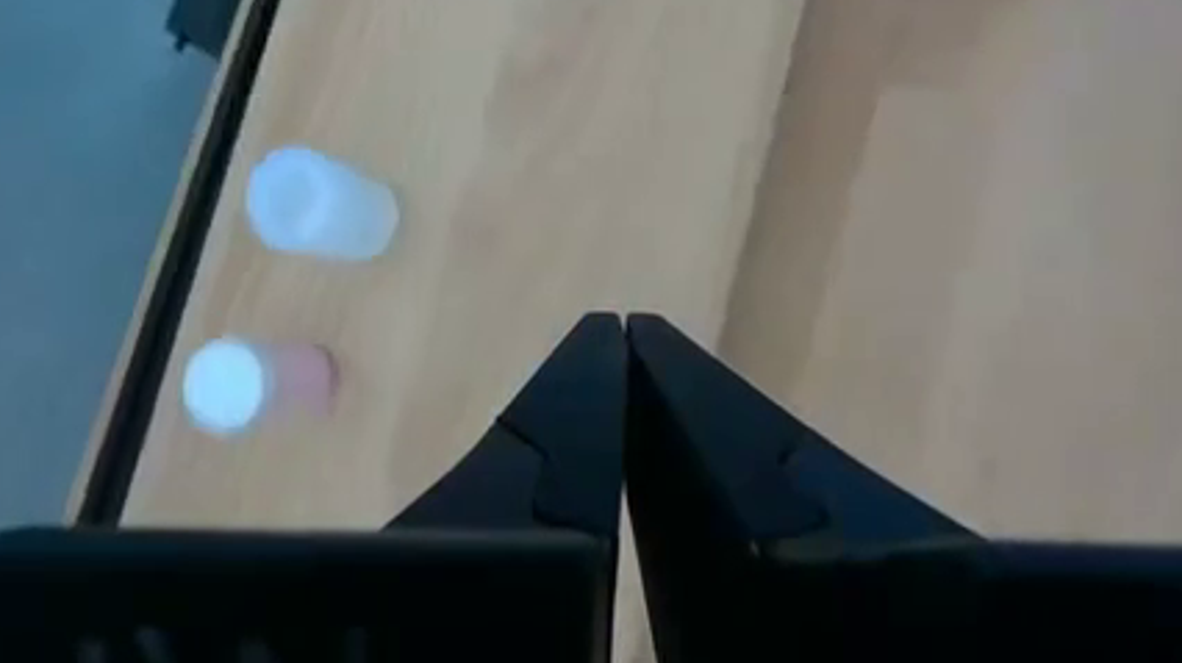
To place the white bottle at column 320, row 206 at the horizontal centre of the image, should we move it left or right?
right
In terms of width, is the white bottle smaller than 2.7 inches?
yes
